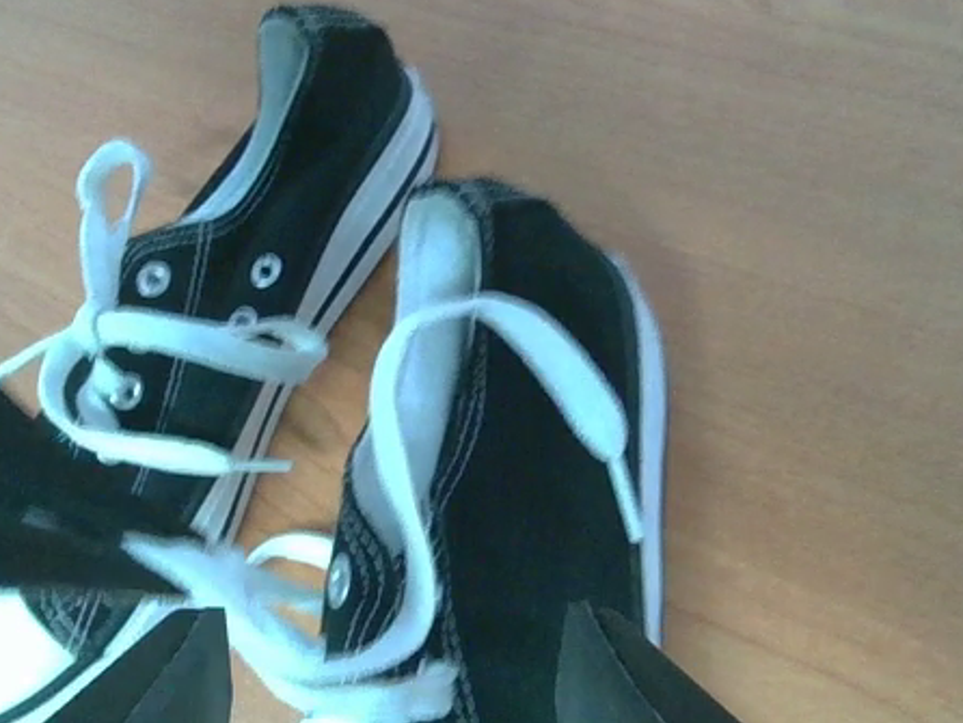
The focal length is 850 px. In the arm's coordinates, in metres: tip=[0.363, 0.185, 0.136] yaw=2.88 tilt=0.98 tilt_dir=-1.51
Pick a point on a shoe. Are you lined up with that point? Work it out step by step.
Shoe: at (283, 253)
Spot straight below the gripper: (621, 717)
Offset right in the picture ≈ -0.080 m
Offset up in the picture ≈ 0.128 m
Picture right, in the arm's axes = (cos(yaw), sin(yaw)) = (cos(2.88), sin(2.88)) = (-0.966, 0.259)
Picture up, in the arm's axes = (-sin(yaw), cos(yaw)) = (-0.259, -0.966)
Move = offset right · picture right + offset up · picture up = -0.080 · (-0.966, 0.259) + 0.128 · (-0.259, -0.966) = (0.044, -0.144) m
New position = tip + move = (0.363, 0.185) + (0.044, -0.144) = (0.407, 0.041) m
Distance to move = √(0.044² + (-0.144)²) = 0.151 m
Lined up (within 0.02 m)? 0.151 ≥ 0.02, so no
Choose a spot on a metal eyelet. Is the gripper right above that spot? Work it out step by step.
Metal eyelet: at (154, 275)
Spot straight below the gripper: (621, 717)
Offset right in the picture ≈ -0.117 m
Offset up in the picture ≈ 0.122 m
Picture right, in the arm's axes = (cos(yaw), sin(yaw)) = (cos(2.88), sin(2.88)) = (-0.966, 0.259)
Picture up, in the arm's axes = (-sin(yaw), cos(yaw)) = (-0.259, -0.966)
Move = offset right · picture right + offset up · picture up = -0.117 · (-0.966, 0.259) + 0.122 · (-0.259, -0.966) = (0.081, -0.148) m
New position = tip + move = (0.363, 0.185) + (0.081, -0.148) = (0.444, 0.037) m
Distance to move = √(0.081² + (-0.148)²) = 0.169 m
Lined up (within 0.02 m)? 0.169 ≥ 0.02, so no
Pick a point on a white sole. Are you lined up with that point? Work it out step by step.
White sole: at (370, 225)
Spot straight below the gripper: (621, 717)
Offset right in the picture ≈ -0.059 m
Offset up in the picture ≈ 0.143 m
Picture right, in the arm's axes = (cos(yaw), sin(yaw)) = (cos(2.88), sin(2.88)) = (-0.966, 0.259)
Picture up, in the arm's axes = (-sin(yaw), cos(yaw)) = (-0.259, -0.966)
Move = offset right · picture right + offset up · picture up = -0.059 · (-0.966, 0.259) + 0.143 · (-0.259, -0.966) = (0.020, -0.153) m
New position = tip + move = (0.363, 0.185) + (0.020, -0.153) = (0.383, 0.032) m
Distance to move = √(0.020² + (-0.153)²) = 0.154 m
Lined up (within 0.02 m)? 0.154 ≥ 0.02, so no
